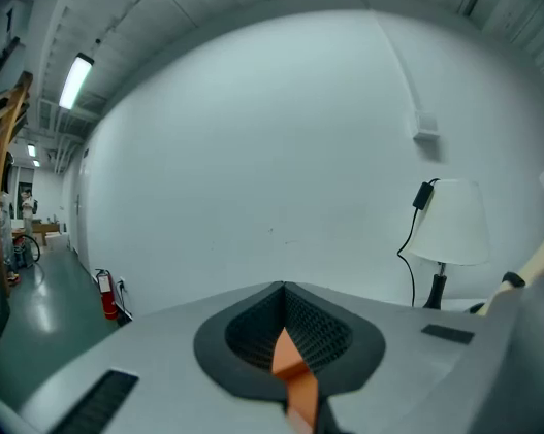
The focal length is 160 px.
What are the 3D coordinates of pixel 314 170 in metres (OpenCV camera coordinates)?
(0.134, -0.148, 0.469)

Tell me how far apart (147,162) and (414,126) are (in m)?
1.293

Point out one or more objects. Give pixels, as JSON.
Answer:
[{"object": "lamp", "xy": [450, 223]}]

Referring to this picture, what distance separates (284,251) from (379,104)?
23.74 inches

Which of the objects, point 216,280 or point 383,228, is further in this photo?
point 216,280

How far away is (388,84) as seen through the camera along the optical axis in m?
0.357

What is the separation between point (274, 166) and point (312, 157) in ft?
0.434

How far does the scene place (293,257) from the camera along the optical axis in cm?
50.2

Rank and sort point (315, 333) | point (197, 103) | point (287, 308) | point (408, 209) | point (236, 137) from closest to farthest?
point (315, 333)
point (287, 308)
point (408, 209)
point (236, 137)
point (197, 103)

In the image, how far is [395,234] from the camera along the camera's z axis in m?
0.392

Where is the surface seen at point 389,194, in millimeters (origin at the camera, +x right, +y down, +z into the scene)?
(355, -64, 394)

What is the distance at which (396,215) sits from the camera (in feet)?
1.276

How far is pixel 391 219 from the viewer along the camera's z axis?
0.395 m

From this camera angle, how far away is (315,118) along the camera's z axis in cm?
45.7

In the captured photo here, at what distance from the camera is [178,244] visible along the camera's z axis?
68.7cm

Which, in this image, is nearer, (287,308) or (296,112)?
(287,308)

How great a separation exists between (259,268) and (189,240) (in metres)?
0.350

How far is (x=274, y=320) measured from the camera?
0.094 m
